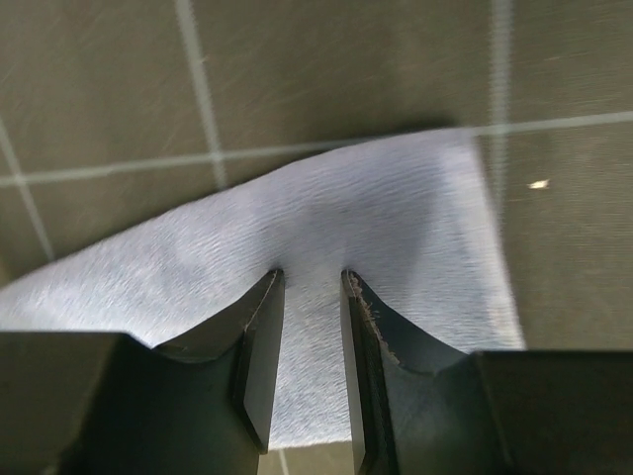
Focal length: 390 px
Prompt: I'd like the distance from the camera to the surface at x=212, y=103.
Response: around 5.8 in

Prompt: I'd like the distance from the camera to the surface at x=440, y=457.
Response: around 1.8 in

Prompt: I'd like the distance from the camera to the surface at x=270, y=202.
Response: around 5.8 in

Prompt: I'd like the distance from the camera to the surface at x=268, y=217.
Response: around 5.8 in

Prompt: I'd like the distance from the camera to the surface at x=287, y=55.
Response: around 5.3 in

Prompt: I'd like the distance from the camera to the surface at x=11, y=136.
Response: around 7.1 in

